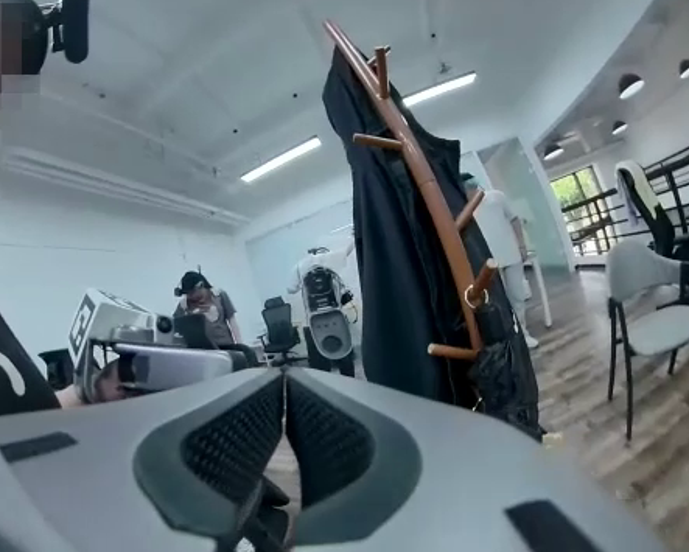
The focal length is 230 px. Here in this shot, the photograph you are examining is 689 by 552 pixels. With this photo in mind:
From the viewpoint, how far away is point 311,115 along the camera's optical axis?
10.388ft

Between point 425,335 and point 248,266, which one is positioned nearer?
point 425,335

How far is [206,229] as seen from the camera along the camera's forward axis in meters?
3.56

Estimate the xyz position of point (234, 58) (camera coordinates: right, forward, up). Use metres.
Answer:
(-1.114, 1.806, 2.458)

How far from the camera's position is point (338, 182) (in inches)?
155.69

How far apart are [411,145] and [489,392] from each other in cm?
42.4

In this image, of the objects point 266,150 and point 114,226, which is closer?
point 114,226

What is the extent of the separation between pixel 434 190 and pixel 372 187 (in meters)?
0.14

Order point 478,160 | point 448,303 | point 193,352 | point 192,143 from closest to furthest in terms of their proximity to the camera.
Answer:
point 193,352, point 448,303, point 192,143, point 478,160

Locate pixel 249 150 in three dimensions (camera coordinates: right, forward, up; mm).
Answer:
(-1520, 3370, 2118)

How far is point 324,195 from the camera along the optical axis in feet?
12.93

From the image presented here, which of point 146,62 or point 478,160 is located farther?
point 478,160

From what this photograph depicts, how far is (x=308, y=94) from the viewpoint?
2.75 m

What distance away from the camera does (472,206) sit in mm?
393

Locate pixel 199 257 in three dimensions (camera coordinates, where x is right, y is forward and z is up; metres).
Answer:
(-2.310, 3.303, 0.279)

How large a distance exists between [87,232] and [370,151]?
311.4cm

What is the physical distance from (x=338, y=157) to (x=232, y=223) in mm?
2369

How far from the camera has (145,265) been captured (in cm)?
233.7

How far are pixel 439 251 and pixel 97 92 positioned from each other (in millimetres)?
3491

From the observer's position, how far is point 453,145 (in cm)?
45.5

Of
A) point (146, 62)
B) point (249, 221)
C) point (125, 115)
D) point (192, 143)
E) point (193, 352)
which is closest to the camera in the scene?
point (193, 352)

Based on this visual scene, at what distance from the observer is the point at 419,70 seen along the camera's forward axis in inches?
108.64

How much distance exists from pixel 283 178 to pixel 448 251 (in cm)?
435.3
